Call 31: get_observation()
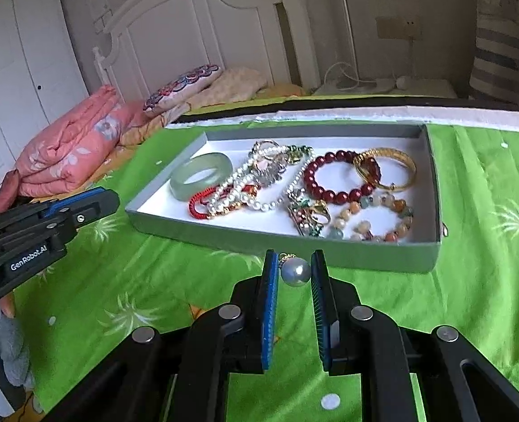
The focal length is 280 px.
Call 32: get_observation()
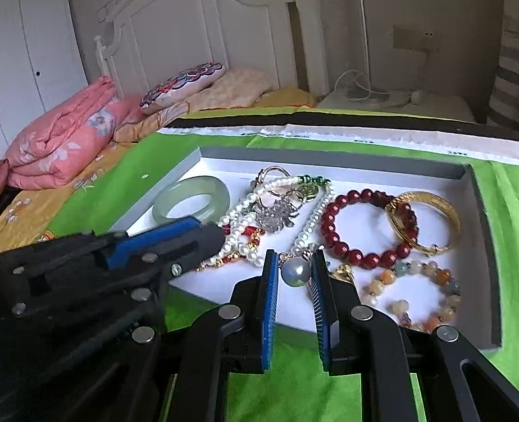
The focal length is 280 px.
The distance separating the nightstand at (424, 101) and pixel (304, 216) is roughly 78.2 centimetres.
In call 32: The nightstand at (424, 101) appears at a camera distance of 72.8 centimetres.
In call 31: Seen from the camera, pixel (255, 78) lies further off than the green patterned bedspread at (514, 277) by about 94.5 centimetres.
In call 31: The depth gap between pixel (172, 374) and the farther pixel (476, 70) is 44.9 centimetres.
